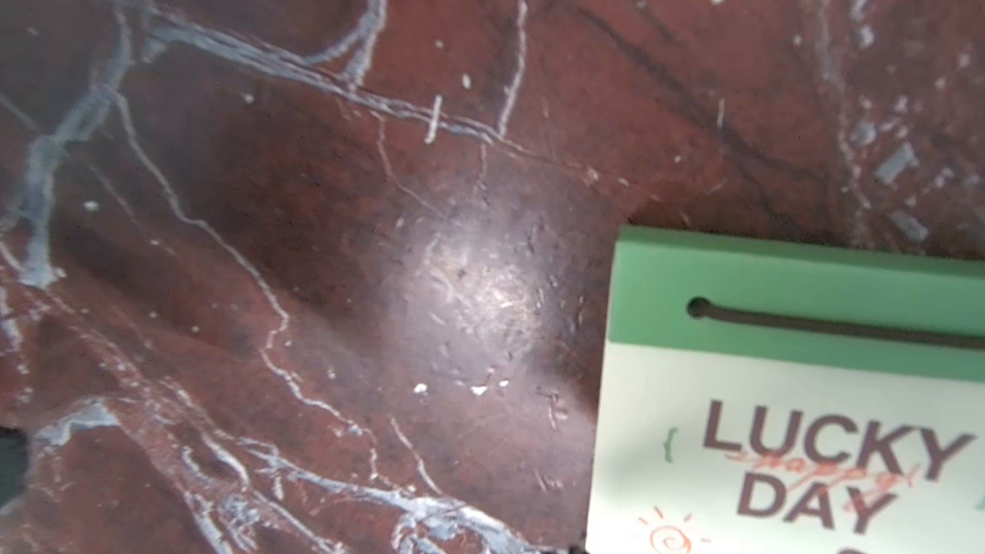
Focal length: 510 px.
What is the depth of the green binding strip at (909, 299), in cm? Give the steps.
Physical size ≈ 2.0 cm
Edges: (901, 374), (915, 256)
Size in pixels = √((915 − 901)² + (374 − 256)²) = 119 px
Depth = focal length × physical size / size in pixels = 510 × 2.0 / 119 = 8.6 cm
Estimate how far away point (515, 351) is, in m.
0.120
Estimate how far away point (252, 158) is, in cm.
11.3
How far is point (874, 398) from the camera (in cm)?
9.3
